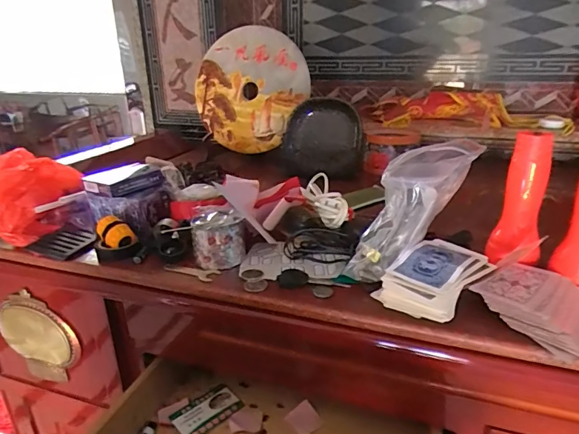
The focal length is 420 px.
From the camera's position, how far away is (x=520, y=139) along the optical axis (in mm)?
424

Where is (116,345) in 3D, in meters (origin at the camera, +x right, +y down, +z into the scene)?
(-0.220, 0.164, 0.534)

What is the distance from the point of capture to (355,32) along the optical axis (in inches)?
40.15

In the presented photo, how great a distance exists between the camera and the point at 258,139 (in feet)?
2.820

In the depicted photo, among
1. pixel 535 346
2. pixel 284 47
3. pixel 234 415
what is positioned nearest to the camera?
pixel 535 346

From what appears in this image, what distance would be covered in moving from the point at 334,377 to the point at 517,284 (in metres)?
0.223

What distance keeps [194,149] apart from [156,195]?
40.0cm

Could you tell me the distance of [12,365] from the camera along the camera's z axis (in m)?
0.653

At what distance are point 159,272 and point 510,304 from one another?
1.199 feet

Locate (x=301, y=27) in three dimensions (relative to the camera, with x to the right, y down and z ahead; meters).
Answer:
(0.030, -0.471, 1.039)

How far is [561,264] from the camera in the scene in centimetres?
42.5

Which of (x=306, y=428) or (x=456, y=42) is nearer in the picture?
(x=306, y=428)

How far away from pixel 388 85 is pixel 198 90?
1.556ft

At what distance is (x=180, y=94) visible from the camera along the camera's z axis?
105.8 centimetres

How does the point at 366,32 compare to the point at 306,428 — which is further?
the point at 366,32

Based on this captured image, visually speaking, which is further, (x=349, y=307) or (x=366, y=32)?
(x=366, y=32)

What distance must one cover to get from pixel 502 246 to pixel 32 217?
22.62 inches

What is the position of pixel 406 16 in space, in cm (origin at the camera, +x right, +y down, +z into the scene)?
(27.3, -46.6, 97.4)

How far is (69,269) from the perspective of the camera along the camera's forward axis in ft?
1.655

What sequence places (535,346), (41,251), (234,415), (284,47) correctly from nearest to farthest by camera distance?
1. (535,346)
2. (41,251)
3. (234,415)
4. (284,47)

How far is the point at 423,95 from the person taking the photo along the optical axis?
40.06 inches

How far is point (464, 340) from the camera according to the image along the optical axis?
1.207 feet

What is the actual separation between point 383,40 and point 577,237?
2.462 feet
